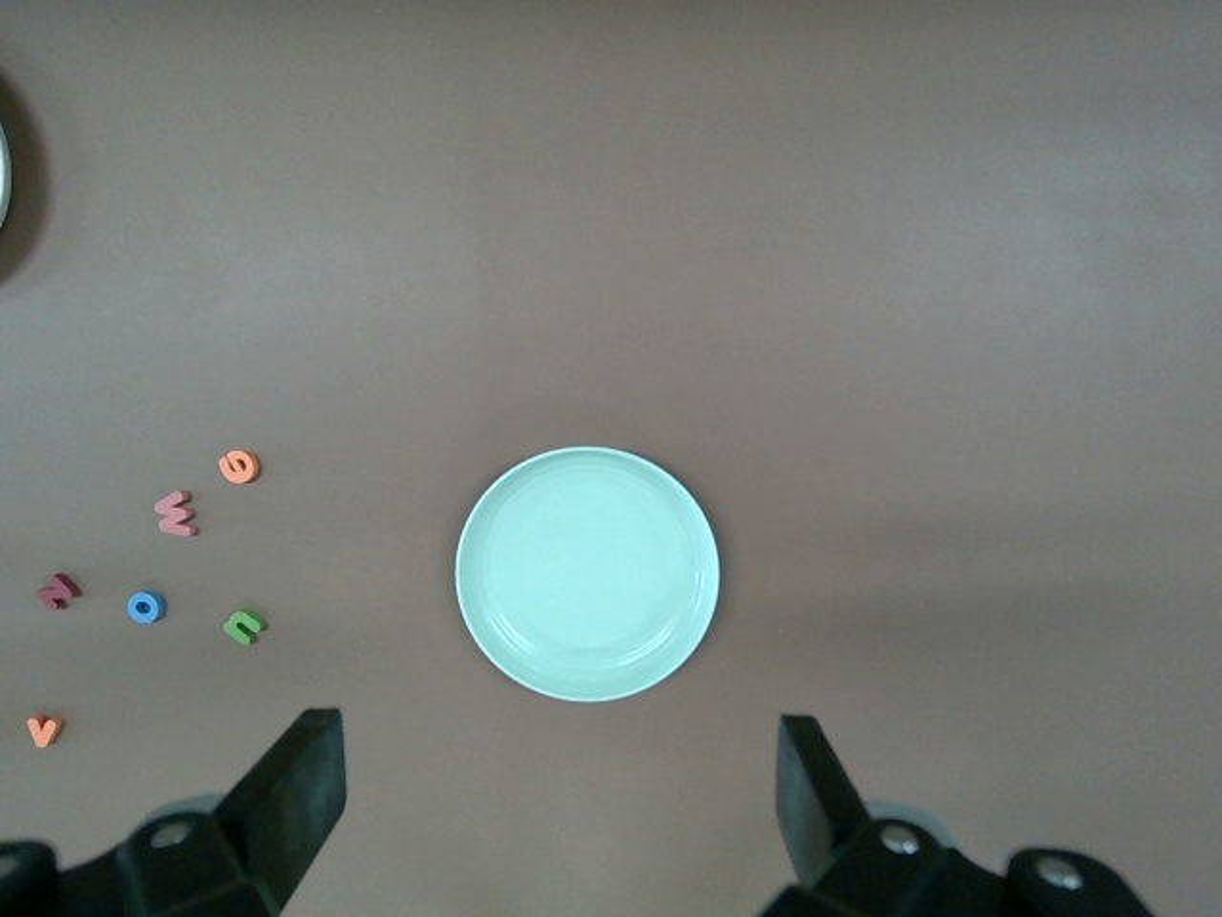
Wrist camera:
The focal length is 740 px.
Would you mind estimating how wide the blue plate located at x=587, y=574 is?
roughly 19.9 cm
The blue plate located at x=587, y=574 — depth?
57.8 cm from the camera.
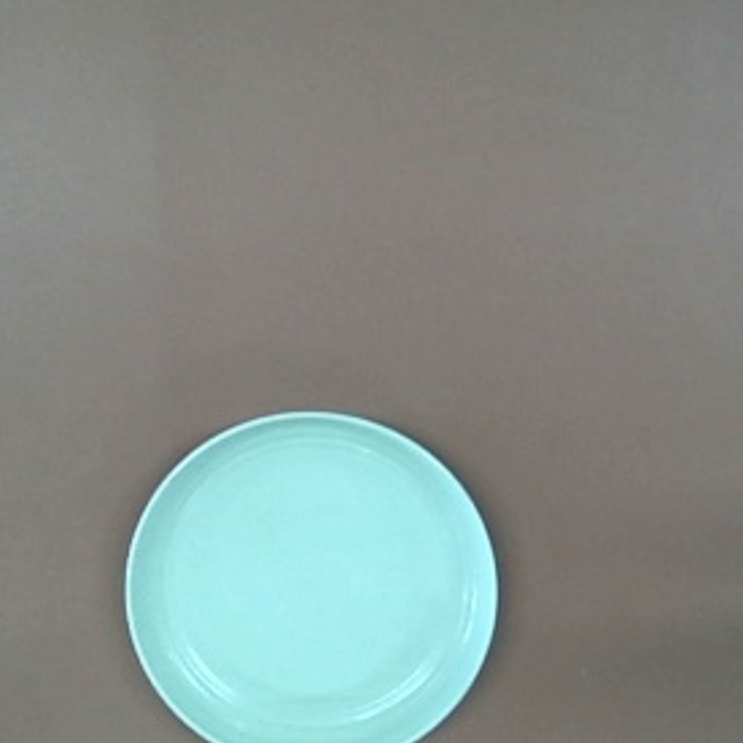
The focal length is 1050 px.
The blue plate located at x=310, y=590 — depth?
57.7 cm from the camera.
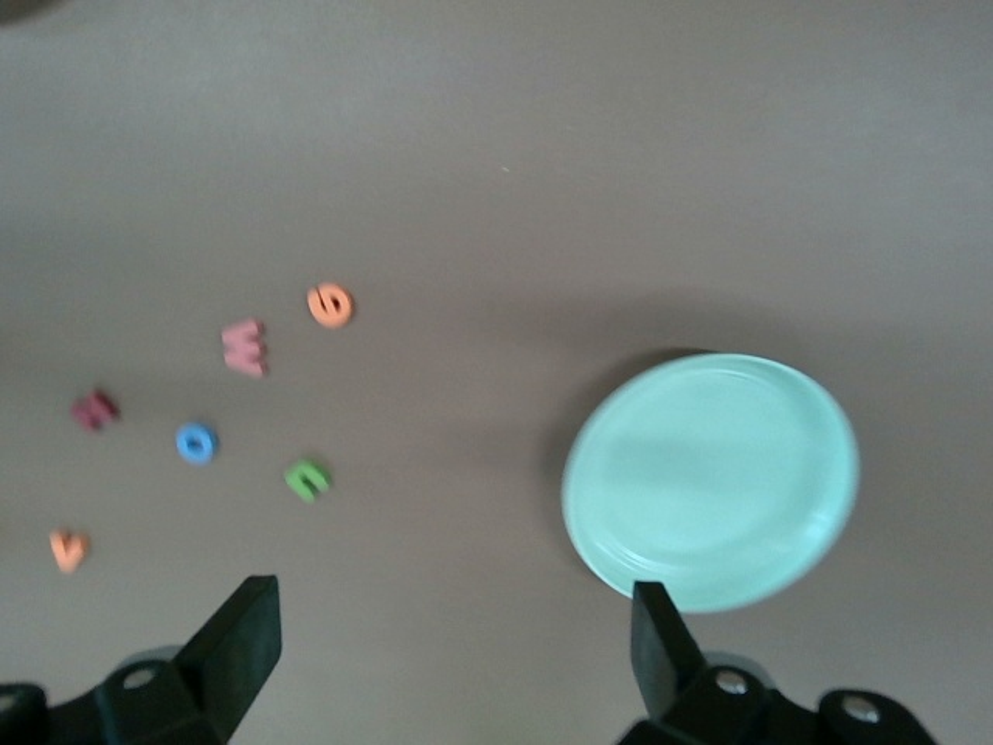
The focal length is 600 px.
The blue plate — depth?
43.1 cm from the camera.
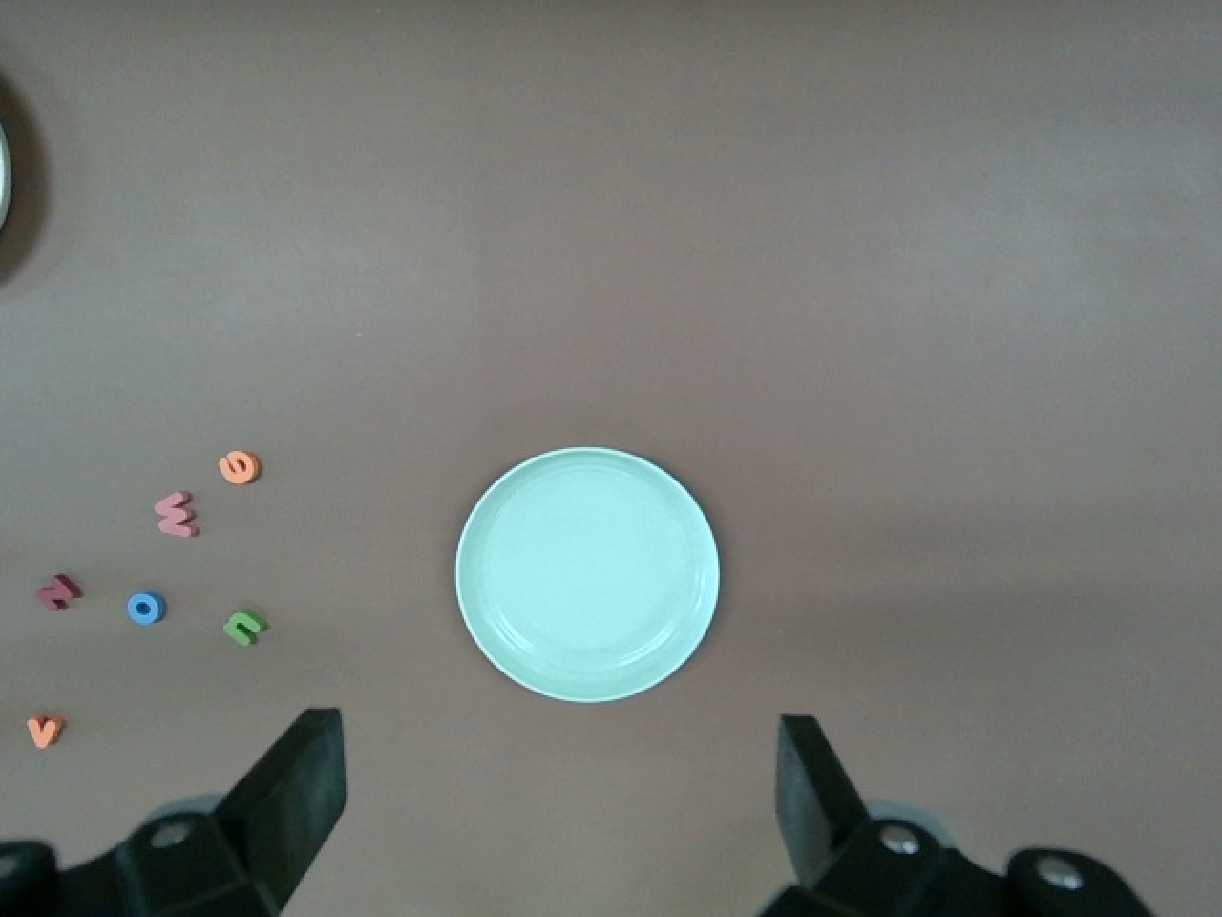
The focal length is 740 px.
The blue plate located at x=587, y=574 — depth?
57.7 cm from the camera.
